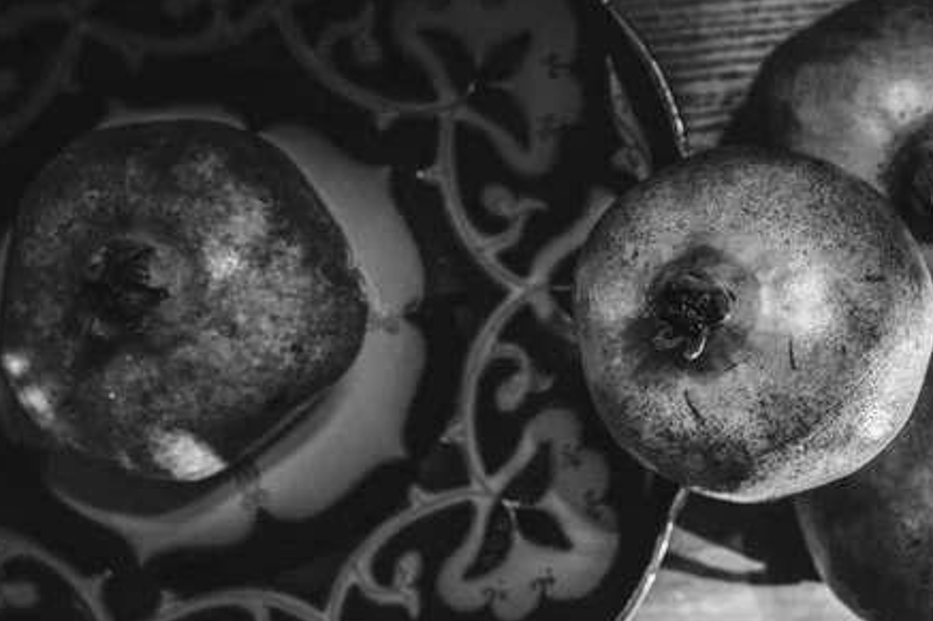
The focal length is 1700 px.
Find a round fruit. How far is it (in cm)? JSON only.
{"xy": [174, 295], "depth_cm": 42.4}
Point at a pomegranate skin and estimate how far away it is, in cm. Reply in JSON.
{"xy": [776, 329], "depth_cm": 37.7}
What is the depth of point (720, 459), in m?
0.39
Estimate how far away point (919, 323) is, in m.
0.39
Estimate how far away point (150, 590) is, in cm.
45.7
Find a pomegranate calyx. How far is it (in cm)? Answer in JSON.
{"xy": [688, 312], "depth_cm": 36.8}
